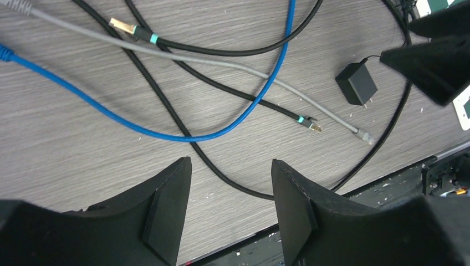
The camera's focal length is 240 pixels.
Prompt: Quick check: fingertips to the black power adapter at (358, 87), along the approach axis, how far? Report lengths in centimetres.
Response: 17.2

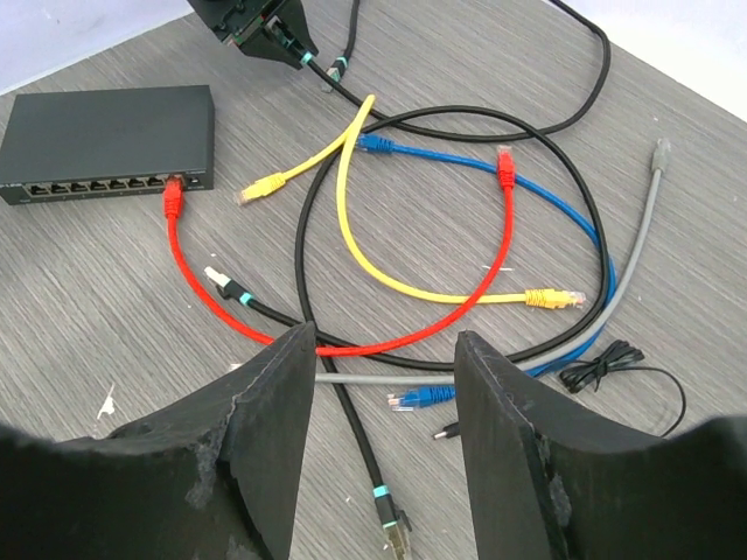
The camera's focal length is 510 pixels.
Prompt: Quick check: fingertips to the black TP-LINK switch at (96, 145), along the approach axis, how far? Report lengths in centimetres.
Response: 25.6

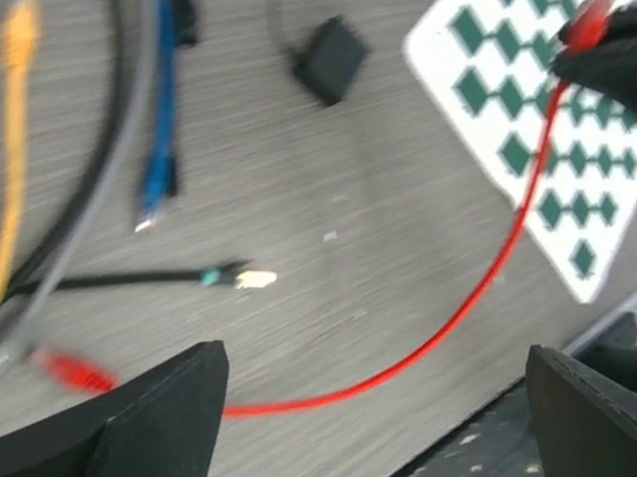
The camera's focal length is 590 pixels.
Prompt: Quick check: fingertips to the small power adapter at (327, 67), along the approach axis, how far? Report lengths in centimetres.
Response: 27.9

